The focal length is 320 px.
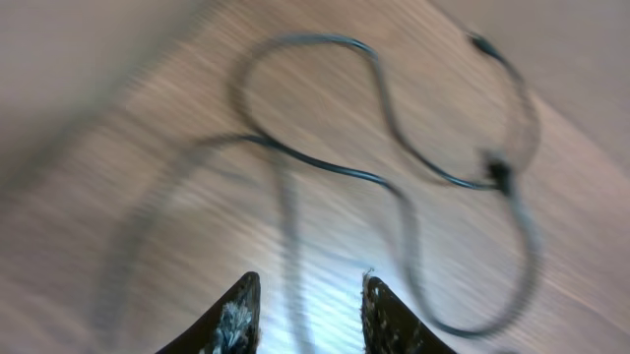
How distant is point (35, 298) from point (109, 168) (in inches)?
3.20

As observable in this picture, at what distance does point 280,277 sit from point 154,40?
189mm

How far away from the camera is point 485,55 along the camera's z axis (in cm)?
32.3

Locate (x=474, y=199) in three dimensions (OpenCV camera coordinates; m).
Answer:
(0.139, 0.019, 0.279)

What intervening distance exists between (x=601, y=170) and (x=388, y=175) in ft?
0.842

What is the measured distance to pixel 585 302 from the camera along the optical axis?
288 millimetres

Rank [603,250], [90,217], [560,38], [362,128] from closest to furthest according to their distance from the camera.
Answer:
1. [90,217]
2. [362,128]
3. [560,38]
4. [603,250]

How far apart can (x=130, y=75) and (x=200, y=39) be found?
5.7 centimetres

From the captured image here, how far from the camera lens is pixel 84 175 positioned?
19.6cm

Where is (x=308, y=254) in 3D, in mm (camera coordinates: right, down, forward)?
(-5, 54, 225)

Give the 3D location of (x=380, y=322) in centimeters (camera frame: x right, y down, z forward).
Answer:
(1.5, 3.3, 7.2)

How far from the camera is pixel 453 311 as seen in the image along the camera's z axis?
0.248 m

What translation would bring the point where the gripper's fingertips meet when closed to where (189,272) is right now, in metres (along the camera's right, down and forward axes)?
(-0.079, 0.027, 0.106)

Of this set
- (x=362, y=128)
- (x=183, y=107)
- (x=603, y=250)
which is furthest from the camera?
(x=603, y=250)

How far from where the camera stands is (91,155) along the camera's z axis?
0.200 metres

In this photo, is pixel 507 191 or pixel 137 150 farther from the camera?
pixel 507 191

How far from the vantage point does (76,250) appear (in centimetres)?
18.6

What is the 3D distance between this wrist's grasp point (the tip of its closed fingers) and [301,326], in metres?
0.135

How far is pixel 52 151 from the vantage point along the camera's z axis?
0.194 metres

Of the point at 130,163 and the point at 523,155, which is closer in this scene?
the point at 130,163

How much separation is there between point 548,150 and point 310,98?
0.250m

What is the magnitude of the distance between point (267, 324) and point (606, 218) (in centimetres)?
35.0

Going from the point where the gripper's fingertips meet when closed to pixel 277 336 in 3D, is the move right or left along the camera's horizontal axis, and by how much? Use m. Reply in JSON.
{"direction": "left", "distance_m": 0.024}

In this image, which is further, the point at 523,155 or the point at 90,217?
the point at 523,155

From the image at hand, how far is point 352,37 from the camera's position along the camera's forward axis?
0.280 metres

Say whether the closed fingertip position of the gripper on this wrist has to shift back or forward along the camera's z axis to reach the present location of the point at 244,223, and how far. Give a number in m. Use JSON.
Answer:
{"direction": "forward", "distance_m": 0.123}

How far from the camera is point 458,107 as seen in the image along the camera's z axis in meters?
0.297
